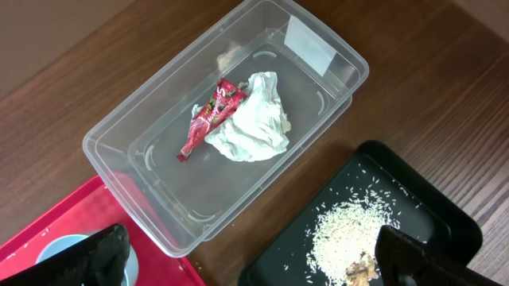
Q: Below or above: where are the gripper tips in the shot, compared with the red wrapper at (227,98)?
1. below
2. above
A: 1
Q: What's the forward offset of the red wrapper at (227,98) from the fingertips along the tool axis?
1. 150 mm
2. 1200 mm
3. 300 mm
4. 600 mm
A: 3
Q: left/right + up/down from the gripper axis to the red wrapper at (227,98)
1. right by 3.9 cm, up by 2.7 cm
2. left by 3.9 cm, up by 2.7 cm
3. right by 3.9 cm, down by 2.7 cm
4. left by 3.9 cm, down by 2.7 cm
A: 4
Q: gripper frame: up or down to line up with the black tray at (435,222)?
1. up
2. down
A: 2
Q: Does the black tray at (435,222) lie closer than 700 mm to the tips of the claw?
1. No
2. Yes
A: 2
